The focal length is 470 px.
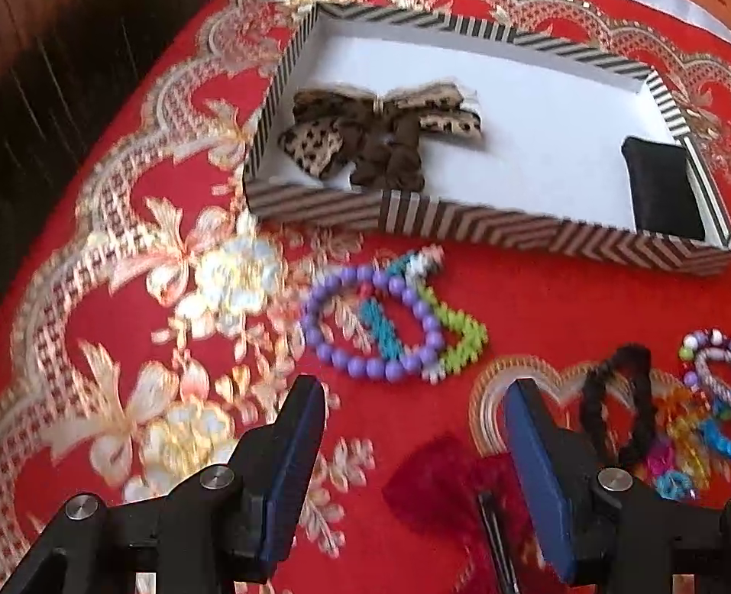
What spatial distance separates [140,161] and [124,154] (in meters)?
0.018

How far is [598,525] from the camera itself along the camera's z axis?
2.66 inches

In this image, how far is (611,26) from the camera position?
40.1cm

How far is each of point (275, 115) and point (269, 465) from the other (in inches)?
10.23

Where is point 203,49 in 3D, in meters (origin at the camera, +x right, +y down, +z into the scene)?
(-0.152, -0.221, 0.367)

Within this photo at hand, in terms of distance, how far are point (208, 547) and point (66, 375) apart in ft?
0.700

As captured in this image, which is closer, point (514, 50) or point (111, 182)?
point (111, 182)

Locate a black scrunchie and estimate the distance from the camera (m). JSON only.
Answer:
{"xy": [619, 411], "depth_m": 0.229}

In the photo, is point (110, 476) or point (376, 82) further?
point (376, 82)

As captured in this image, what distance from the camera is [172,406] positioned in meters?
0.220

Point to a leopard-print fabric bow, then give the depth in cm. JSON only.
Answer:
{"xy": [377, 135], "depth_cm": 29.5}

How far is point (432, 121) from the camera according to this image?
30.5cm

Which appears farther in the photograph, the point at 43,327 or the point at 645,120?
the point at 645,120

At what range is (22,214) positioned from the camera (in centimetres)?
36.3

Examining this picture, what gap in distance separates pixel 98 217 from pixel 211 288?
104mm

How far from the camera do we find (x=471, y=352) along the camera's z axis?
23.6 centimetres

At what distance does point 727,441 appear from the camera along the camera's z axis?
0.211m

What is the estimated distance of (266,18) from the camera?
0.397 meters

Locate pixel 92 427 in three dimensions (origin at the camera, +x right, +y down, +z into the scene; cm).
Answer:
(-14.4, 6.9, 21.1)

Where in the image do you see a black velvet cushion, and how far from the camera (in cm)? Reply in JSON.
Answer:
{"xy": [664, 186], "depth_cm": 27.4}

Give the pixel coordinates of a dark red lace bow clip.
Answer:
[484, 551]

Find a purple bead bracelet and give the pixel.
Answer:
[370, 326]
